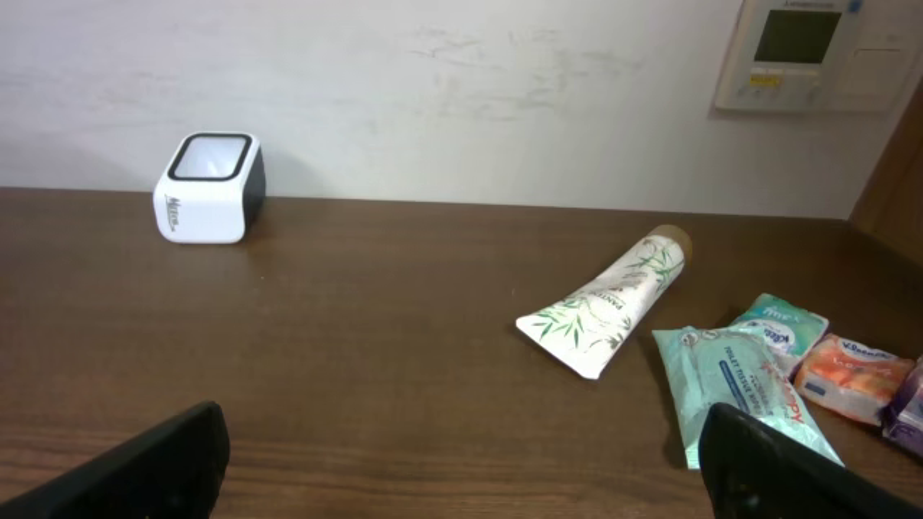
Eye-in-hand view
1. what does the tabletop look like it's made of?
It looks like dark brown wood or a wood-grain finish.
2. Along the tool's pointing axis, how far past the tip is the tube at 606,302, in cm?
I'd say 26.3 centimetres.
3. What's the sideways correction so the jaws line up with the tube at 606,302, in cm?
My estimate is 12.0 centimetres right.
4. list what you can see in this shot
A white and black cube-like object, a white tube with a leaf print, several small packets in teal, orange and purple, a brown table, a wall-mounted panel with a screen, and two black gripper fingers.
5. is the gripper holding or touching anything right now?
No, the gripper is open and there's nothing between its fingers.
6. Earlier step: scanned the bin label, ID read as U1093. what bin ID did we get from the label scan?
The bin ID from the scan was U1093.
